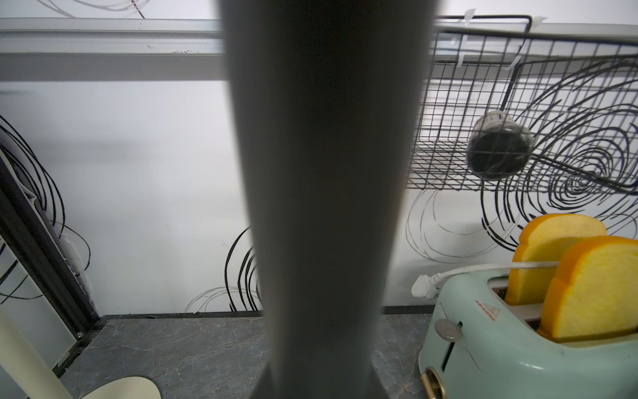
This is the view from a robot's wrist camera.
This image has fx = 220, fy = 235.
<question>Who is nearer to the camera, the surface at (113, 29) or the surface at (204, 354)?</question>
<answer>The surface at (113, 29).</answer>
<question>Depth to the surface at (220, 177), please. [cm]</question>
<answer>Approximately 35.1 cm.</answer>
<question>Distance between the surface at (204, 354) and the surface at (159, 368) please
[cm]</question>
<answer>Approximately 6.5 cm.</answer>
